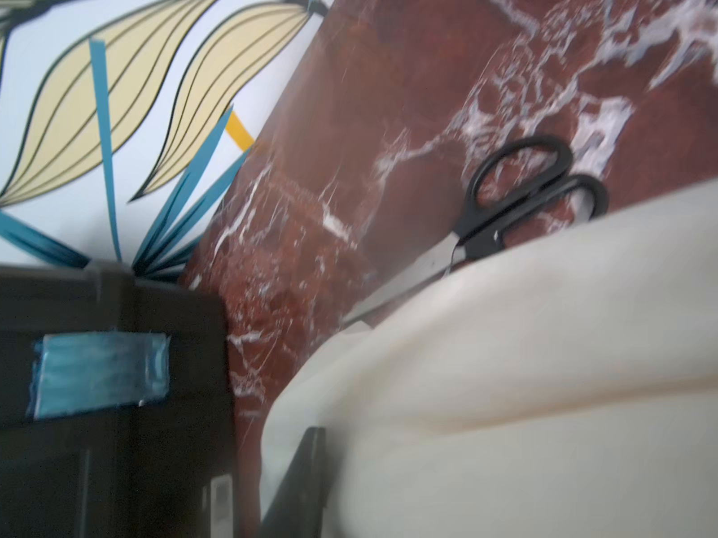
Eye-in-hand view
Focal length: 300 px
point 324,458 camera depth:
3.5 in
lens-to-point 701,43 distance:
5.9 in
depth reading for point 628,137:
6.2 in
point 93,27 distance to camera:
8.7 in
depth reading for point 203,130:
12.0 in
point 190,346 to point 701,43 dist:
14.5 in
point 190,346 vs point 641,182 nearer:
point 641,182
